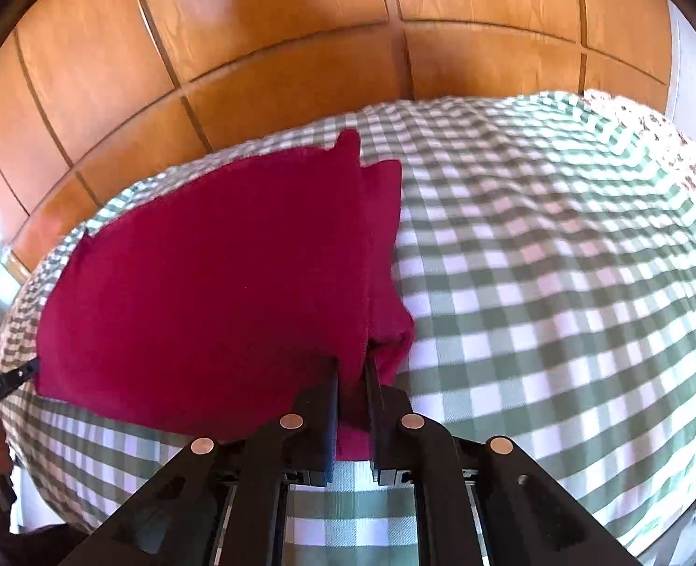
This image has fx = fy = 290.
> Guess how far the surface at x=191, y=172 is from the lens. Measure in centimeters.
37.6 centimeters.
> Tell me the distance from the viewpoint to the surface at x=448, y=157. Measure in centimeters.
26.1 centimeters.
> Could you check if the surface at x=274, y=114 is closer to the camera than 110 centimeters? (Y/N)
Y.
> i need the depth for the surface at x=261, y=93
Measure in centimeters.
41.1 centimeters.
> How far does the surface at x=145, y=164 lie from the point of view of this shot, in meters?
0.484 meters.
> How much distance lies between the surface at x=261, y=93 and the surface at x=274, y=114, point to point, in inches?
1.9 inches.
